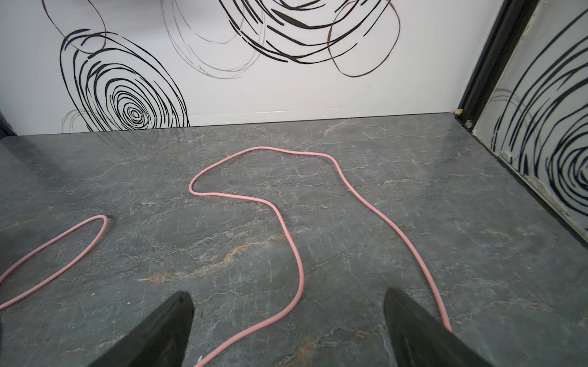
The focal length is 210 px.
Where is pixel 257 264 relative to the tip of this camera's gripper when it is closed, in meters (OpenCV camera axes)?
(-0.030, 0.030, 0.122)

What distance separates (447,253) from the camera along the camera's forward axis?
0.201 m

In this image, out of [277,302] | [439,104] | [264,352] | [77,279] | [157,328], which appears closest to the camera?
[157,328]

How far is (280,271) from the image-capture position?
20.8 centimetres

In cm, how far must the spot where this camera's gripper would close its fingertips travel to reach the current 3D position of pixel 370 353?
11.2

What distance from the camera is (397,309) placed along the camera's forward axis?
0.083 m

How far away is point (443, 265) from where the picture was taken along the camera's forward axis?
7.62 inches

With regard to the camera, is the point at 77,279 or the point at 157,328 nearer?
the point at 157,328

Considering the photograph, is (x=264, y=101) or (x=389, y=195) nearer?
(x=389, y=195)

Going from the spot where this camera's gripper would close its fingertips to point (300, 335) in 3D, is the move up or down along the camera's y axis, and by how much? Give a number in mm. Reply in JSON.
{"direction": "down", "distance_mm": 66}

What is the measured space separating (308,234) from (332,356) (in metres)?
0.105

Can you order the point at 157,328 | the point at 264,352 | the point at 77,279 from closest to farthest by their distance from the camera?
the point at 157,328 → the point at 264,352 → the point at 77,279

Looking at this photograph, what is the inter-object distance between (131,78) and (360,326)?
62.8cm

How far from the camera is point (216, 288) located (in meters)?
0.203

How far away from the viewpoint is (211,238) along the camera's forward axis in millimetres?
247

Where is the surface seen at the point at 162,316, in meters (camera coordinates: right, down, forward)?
(-0.045, 0.046, 0.075)

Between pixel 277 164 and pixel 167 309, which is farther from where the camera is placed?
pixel 277 164

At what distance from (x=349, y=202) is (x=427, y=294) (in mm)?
116

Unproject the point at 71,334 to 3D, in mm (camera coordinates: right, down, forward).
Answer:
(-198, 131, 188)

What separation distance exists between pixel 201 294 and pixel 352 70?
1.395 ft

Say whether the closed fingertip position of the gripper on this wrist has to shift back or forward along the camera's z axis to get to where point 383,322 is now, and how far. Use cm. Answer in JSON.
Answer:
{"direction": "forward", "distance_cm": 7.3}

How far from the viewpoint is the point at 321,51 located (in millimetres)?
391

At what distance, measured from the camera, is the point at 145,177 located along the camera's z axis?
13.88 inches

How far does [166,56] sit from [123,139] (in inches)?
7.94

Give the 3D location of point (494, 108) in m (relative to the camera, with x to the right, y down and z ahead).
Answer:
(0.367, -0.123, 0.363)

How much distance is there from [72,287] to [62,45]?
0.532 metres

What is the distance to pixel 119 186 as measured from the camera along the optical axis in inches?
13.48
